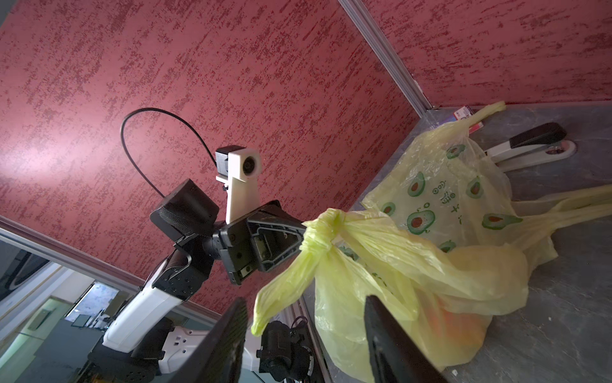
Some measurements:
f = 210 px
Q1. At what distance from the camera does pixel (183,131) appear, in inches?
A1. 23.6 in

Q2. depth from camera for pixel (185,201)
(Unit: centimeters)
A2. 28.4 cm

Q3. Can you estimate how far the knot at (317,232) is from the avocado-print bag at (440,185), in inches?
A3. 18.0 in

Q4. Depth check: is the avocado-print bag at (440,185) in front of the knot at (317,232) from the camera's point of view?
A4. no

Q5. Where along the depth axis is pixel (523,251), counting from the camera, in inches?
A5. 12.4 in

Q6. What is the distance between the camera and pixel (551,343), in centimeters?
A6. 27.8 cm

